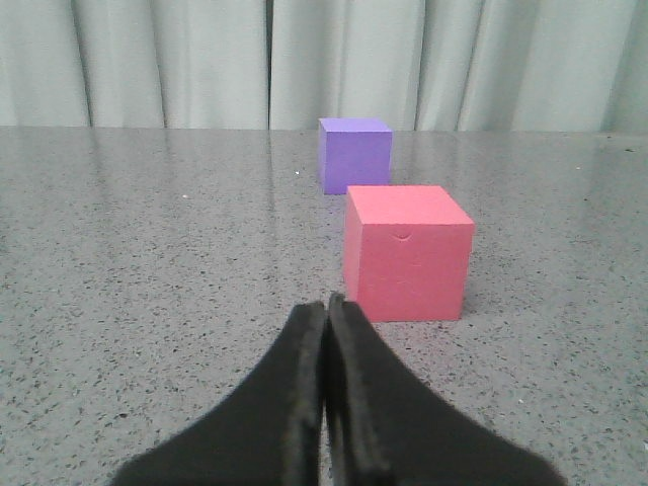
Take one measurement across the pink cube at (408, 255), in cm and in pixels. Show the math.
Real size ≈ 7.9 cm
Opposite edges: (408, 320), (409, 187)
Apparent size = √((409 − 408)² + (320 − 187)²) = 133 px
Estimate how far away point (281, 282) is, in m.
0.312
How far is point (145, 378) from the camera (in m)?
0.230
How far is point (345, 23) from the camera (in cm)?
66.5
